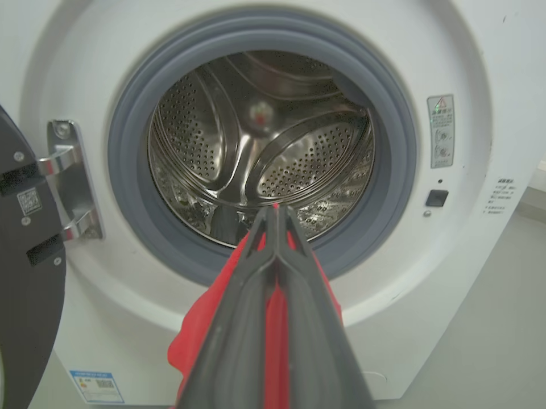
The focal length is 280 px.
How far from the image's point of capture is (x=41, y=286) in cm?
27.5

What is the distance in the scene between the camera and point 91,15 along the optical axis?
22.7 cm

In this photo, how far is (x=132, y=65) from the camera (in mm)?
251

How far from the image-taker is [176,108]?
25.26 inches

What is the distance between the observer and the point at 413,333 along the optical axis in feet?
1.434

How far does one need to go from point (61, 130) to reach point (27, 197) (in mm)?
74

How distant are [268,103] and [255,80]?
0.057 m

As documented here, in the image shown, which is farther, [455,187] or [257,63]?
[257,63]

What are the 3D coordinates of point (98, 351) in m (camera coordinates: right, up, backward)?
(-0.263, -0.223, -0.426)

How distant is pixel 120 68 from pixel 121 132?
0.199 ft

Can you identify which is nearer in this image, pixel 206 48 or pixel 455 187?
pixel 206 48

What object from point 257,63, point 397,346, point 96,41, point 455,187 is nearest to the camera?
point 96,41

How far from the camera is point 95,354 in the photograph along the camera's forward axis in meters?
0.429

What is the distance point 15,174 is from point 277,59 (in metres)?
0.501

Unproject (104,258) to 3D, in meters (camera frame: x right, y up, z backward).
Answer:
(-0.215, -0.069, -0.361)

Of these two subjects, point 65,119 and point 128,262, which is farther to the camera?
point 128,262

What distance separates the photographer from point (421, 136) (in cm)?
29.1

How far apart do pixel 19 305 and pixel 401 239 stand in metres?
0.418

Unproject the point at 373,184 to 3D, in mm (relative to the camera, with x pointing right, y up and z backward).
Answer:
(132, 27, -364)

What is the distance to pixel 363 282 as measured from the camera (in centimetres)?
40.1

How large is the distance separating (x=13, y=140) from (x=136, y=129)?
9.6 centimetres

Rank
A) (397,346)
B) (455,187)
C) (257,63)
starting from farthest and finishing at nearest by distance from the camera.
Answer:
(257,63) → (397,346) → (455,187)

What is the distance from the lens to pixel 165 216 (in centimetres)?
39.3
